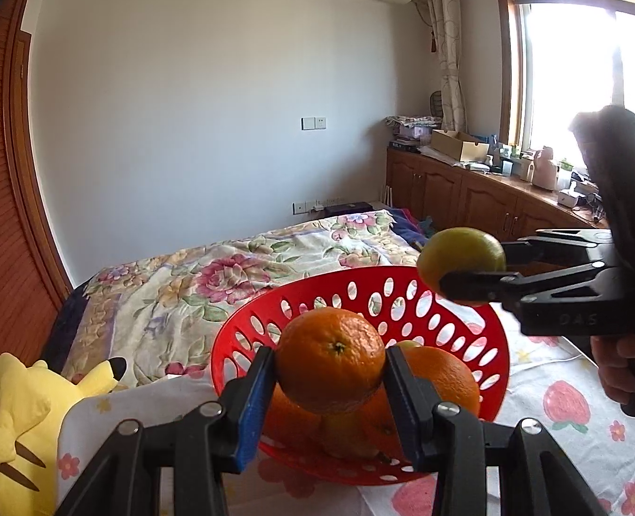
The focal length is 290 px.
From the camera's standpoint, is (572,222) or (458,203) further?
(458,203)

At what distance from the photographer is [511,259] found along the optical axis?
0.188 m

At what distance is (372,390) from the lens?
0.328 ft

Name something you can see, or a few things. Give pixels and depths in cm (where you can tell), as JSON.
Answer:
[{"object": "pear", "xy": [461, 255], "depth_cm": 17.2}, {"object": "yellow plush toy", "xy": [23, 419]}, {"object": "red perforated basket", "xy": [381, 292], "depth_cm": 32.0}, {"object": "white tablecloth", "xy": [569, 419]}]

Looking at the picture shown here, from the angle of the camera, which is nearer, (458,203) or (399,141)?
(458,203)

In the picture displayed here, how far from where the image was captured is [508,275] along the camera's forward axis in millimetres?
140

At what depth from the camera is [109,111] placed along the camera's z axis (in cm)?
126.2

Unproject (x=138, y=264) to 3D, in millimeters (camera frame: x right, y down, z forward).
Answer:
(-744, 14, 1039)

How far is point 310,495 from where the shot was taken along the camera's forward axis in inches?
7.13

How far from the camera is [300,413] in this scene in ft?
0.557

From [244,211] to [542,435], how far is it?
200.5 cm

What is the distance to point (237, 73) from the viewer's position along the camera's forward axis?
1.486 metres

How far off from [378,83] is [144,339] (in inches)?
82.60

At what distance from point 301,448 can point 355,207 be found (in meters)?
2.008

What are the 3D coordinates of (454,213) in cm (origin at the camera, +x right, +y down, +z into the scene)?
(82.7, -28.2, 161.0)

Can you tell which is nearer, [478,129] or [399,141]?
[478,129]

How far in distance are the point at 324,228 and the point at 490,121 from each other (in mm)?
1386

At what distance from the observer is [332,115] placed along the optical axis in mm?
1831
